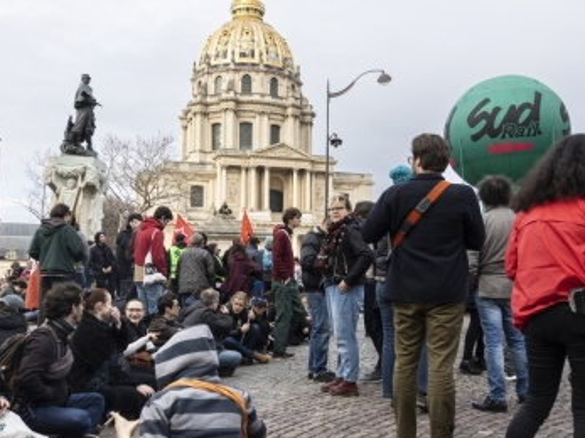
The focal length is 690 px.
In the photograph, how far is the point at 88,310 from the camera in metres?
5.57

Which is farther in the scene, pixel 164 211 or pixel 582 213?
pixel 164 211

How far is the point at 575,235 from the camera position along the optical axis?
10.3 ft

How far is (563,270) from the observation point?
10.2 feet

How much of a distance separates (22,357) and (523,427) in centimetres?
351

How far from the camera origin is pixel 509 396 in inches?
247

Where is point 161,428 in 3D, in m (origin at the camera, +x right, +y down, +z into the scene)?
(-0.55, 0.88, 2.87)

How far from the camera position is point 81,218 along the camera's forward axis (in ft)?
56.3

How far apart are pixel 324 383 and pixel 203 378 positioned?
4.58 metres

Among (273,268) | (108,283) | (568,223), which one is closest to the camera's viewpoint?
(568,223)

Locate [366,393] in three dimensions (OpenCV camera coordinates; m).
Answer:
(0.74, 1.75, 6.77)

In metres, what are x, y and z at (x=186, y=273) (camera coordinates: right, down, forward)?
(-1.49, 0.78, 9.71)

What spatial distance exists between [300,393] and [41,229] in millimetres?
4587

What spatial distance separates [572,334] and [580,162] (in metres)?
0.81

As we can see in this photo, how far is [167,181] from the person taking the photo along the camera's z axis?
204ft

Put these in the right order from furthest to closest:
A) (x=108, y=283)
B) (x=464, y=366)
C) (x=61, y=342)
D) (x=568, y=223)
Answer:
(x=108, y=283) → (x=464, y=366) → (x=61, y=342) → (x=568, y=223)

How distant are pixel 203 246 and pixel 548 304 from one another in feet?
26.5

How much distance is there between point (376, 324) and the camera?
794cm

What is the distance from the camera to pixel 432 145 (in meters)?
4.49

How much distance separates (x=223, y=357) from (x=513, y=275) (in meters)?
5.18

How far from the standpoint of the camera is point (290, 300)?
33.0ft

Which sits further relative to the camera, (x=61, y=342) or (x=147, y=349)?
(x=147, y=349)

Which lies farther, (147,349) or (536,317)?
(147,349)
